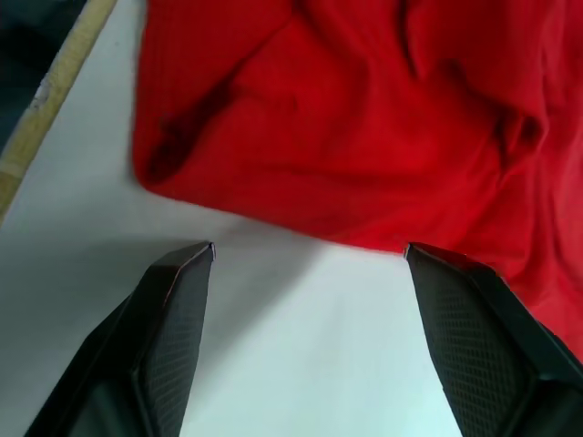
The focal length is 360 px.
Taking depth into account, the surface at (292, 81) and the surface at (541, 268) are 16.3 centimetres apart.
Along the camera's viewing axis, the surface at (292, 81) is 10.2 centimetres out.
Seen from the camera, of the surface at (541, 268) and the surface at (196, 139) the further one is the surface at (541, 268).
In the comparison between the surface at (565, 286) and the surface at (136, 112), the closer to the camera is the surface at (136, 112).
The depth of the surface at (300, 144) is 10.7 centimetres.
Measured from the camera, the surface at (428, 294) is 9.2 centimetres away.
